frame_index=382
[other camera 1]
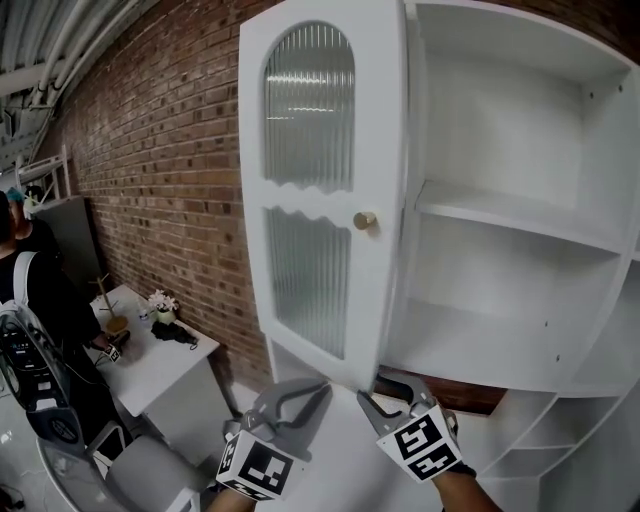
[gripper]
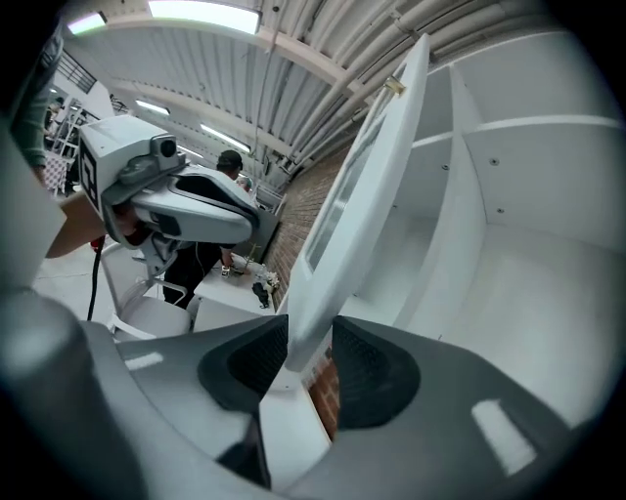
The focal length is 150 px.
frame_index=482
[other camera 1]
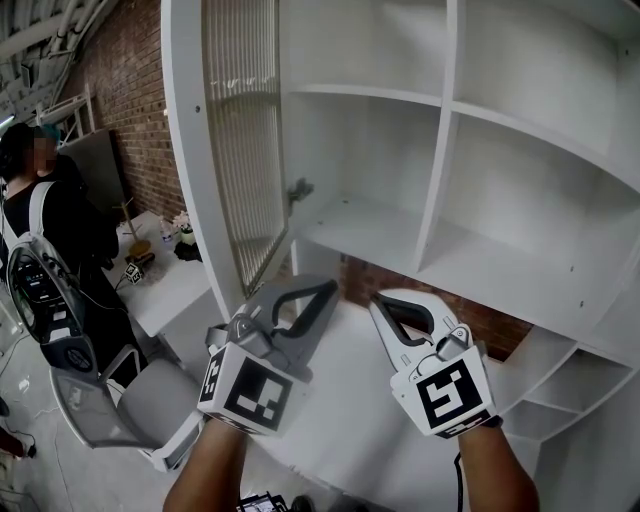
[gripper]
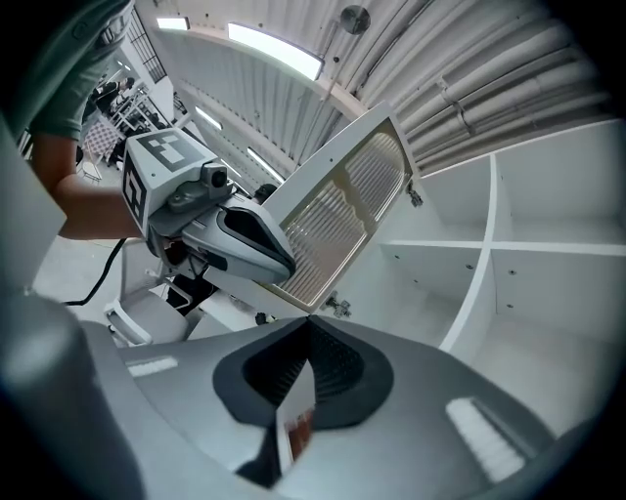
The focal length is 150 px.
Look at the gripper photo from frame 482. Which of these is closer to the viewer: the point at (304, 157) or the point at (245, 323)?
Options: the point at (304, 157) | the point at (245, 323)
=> the point at (245, 323)
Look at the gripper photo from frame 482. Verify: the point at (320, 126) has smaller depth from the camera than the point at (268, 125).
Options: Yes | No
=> Yes
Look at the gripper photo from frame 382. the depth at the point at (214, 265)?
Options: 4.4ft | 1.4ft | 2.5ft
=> 4.4ft
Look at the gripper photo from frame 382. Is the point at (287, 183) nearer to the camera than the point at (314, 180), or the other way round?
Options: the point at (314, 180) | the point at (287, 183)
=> the point at (314, 180)
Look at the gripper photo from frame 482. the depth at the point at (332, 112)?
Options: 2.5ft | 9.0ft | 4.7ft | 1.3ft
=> 4.7ft
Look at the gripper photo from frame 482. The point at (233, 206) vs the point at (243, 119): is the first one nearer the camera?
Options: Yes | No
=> Yes
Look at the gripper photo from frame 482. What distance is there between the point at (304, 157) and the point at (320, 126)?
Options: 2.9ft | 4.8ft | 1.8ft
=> 2.9ft
